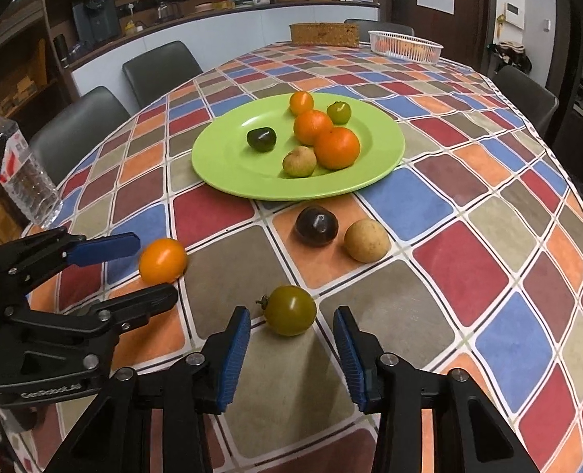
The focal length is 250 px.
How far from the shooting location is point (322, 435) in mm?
97

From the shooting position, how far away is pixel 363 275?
0.153 meters

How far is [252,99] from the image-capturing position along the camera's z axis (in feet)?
1.191

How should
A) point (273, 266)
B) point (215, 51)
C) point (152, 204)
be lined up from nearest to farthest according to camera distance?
point (273, 266)
point (152, 204)
point (215, 51)

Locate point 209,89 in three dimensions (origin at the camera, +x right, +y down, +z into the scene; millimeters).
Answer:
(-177, -321, 449)

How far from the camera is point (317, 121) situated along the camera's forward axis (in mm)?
219

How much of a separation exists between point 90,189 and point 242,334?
33.7 cm

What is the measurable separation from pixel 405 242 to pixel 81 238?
23.7 cm

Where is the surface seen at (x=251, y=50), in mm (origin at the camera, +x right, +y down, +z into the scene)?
(-297, -1387, 1441)

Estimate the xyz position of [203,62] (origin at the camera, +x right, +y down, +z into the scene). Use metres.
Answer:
(-0.497, -1.000, 1.094)

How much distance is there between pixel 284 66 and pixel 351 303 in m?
0.589

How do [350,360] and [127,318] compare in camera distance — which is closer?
[350,360]

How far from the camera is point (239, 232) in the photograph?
0.607 ft

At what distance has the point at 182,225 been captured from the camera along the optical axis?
0.644 feet

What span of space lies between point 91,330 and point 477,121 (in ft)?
1.696

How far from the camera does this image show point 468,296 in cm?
13.4

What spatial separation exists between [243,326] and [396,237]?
0.125 m

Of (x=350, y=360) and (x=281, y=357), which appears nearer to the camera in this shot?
(x=350, y=360)

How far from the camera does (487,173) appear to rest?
0.212 meters

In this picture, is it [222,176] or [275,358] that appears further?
[222,176]

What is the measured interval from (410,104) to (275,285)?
14.01 inches

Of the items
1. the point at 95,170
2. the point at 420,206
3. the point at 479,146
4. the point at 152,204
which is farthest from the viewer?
the point at 95,170

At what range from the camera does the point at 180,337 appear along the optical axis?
13.7 centimetres
